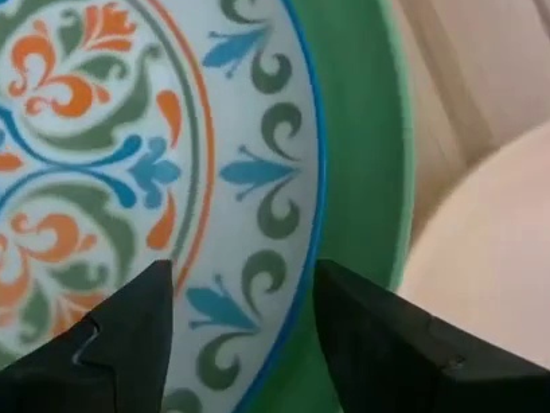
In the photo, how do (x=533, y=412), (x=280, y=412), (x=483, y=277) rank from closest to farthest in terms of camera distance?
1. (x=533, y=412)
2. (x=280, y=412)
3. (x=483, y=277)

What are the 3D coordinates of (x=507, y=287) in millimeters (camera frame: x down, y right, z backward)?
(25, 72, -146)

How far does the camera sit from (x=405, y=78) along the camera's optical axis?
0.433 ft

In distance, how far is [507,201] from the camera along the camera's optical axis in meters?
0.150

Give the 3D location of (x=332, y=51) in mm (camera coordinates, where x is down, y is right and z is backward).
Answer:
(-48, 18, -140)

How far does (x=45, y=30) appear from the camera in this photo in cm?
13.5

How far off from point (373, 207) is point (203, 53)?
7.2 centimetres

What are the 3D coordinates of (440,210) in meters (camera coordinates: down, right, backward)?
(0.001, 0.044, -0.125)

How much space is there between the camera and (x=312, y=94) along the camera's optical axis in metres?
0.141

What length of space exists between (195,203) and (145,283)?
0.050 m

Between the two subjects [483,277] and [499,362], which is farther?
[483,277]

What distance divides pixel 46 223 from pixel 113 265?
0.025 meters

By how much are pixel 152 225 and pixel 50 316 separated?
1.63 inches

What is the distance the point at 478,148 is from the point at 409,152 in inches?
1.39

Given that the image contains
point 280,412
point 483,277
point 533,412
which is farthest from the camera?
point 483,277

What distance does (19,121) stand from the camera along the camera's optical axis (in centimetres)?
13.0

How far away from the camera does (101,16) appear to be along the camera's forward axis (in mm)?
137

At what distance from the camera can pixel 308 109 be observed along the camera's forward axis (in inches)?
5.51

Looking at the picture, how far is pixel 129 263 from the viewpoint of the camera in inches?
5.09

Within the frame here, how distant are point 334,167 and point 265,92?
32 millimetres

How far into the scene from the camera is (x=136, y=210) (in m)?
0.132

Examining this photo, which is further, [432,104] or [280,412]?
[432,104]

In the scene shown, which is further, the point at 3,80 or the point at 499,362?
the point at 3,80
